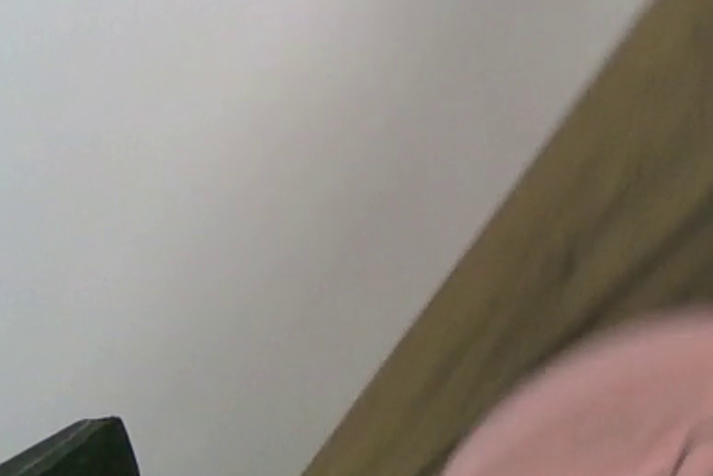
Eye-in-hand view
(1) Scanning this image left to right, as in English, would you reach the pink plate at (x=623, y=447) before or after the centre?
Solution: After.
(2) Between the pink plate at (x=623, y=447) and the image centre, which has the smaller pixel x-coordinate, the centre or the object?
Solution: The centre.
